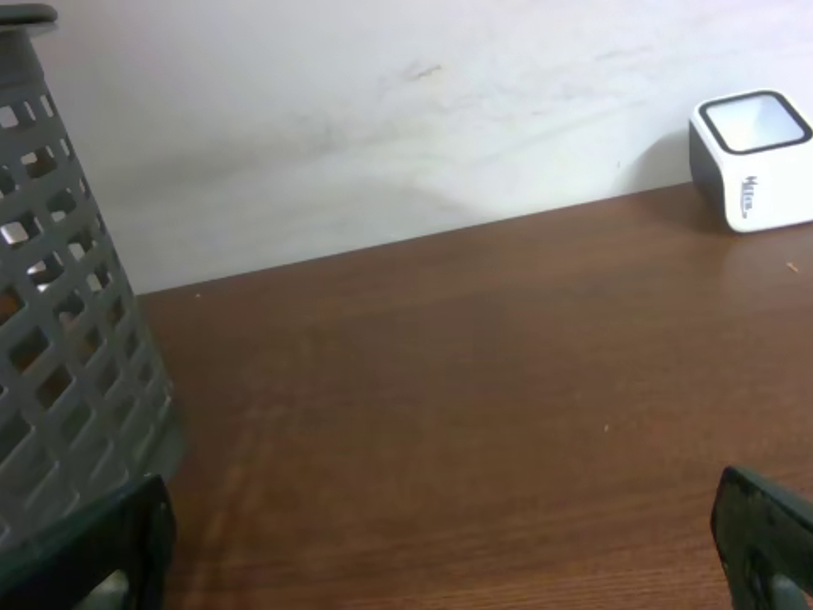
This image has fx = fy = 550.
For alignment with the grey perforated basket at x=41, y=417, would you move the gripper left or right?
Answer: Left.
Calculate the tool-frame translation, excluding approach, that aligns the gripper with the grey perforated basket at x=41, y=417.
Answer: Left by 19.5 centimetres, then down by 9.1 centimetres.
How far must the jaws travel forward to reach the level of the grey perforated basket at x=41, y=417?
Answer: 14.0 centimetres.
